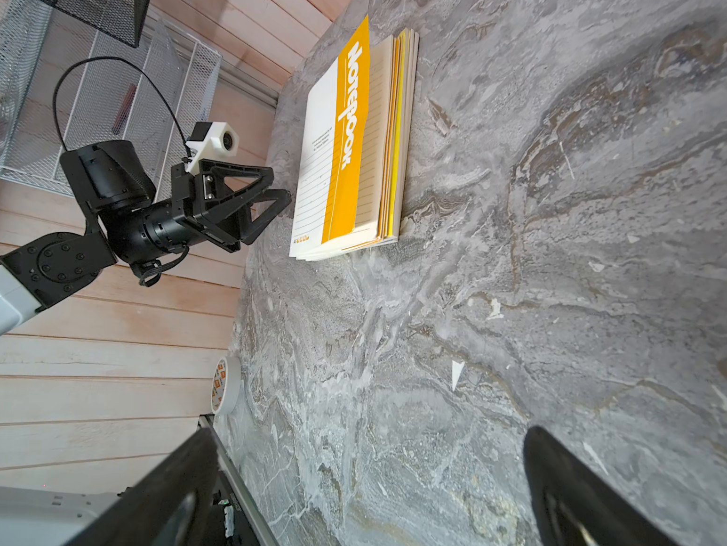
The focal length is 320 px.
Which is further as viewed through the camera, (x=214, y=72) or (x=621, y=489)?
(x=214, y=72)

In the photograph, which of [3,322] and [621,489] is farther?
[3,322]

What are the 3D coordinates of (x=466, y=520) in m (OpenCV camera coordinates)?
(0.064, 0.143, 0.197)

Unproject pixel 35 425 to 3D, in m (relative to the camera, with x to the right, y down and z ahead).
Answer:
(-0.561, 0.244, 0.562)

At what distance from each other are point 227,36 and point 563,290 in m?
0.807

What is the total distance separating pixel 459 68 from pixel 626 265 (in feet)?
0.699

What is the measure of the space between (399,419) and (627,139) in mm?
229

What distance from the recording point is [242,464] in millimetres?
490

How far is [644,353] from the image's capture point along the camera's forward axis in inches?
5.63

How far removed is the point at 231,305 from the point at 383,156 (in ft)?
1.846

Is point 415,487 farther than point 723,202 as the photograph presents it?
Yes

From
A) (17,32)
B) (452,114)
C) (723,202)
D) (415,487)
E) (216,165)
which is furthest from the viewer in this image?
(17,32)

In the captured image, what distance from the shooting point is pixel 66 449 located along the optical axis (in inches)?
23.16

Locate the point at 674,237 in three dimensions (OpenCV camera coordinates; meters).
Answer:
(0.145, -0.016, 0.142)

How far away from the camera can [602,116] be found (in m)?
0.176

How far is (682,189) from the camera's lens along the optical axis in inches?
5.60

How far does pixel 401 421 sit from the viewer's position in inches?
10.00

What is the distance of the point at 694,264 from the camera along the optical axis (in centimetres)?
13.5

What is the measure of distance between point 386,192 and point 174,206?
214 millimetres

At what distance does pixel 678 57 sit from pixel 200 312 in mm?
765

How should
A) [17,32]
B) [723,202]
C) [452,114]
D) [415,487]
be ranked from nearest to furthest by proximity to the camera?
[723,202] < [415,487] < [452,114] < [17,32]

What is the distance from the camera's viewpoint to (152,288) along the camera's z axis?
25.38 inches

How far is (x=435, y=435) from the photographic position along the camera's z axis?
0.743 ft
